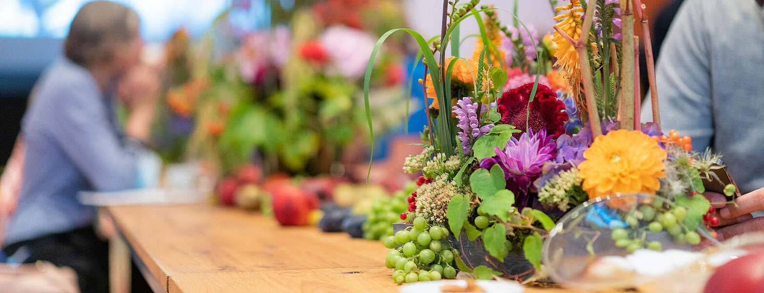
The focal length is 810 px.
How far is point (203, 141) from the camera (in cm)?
216.4
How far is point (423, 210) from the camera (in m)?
0.906
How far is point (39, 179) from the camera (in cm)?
199.6
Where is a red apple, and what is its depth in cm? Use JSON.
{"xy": [293, 205], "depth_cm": 153.7}
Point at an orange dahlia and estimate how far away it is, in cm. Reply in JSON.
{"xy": [622, 164], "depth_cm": 80.2}
